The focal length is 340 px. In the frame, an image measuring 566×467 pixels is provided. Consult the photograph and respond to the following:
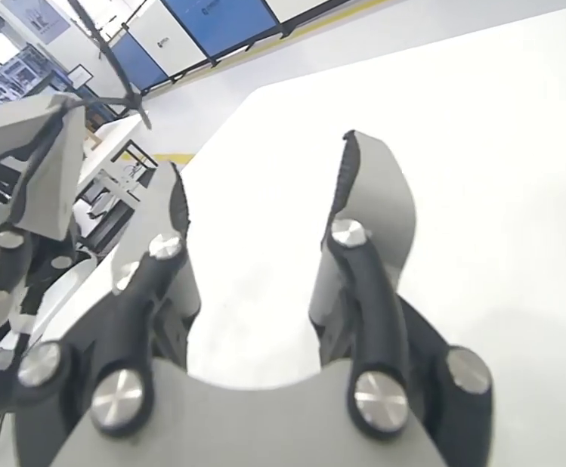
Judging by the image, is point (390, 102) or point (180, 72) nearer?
point (390, 102)

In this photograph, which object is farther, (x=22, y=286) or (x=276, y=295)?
(x=276, y=295)

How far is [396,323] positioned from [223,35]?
3.83 meters

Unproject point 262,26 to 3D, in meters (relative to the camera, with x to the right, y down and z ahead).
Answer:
(-0.199, -2.015, 2.910)

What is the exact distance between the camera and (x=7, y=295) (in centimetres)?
14.7

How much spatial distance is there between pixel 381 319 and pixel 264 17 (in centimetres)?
341.7

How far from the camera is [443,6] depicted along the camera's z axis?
1.67 metres

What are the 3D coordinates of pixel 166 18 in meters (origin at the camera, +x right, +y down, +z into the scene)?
(-1.304, -2.395, 3.292)

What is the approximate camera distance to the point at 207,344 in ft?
1.11

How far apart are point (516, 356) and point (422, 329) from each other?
15.0 centimetres

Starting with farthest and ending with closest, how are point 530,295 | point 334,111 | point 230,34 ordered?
point 230,34
point 334,111
point 530,295

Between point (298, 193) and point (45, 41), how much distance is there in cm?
412.3

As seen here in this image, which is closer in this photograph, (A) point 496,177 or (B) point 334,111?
(A) point 496,177

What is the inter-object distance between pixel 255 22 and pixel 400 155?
10.738 ft

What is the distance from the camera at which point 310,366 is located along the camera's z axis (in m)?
0.27

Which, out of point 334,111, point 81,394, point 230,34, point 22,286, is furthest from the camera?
point 230,34

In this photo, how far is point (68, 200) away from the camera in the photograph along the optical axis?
125 millimetres

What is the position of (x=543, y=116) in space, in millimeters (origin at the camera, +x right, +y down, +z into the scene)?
(201, -91, 247)

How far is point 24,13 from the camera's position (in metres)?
2.88

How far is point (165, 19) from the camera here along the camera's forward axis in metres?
3.31

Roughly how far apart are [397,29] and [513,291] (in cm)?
212.4

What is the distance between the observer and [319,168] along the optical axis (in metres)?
0.38

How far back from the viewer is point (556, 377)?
181 millimetres
